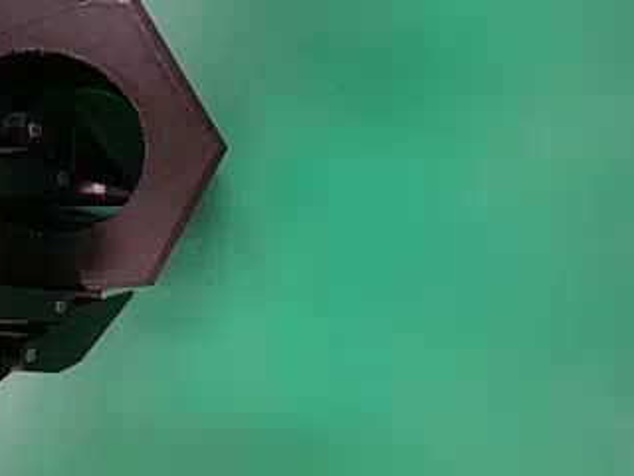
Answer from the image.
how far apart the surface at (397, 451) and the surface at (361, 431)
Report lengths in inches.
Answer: 1.3 in
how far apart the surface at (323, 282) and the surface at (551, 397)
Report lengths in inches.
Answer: 8.2 in
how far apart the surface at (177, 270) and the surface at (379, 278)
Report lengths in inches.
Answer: 5.4 in
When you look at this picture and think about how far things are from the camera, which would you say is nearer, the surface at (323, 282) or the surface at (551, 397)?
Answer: the surface at (323, 282)
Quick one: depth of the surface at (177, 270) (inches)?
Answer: 10.8 in
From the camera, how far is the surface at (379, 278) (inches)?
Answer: 11.8 in
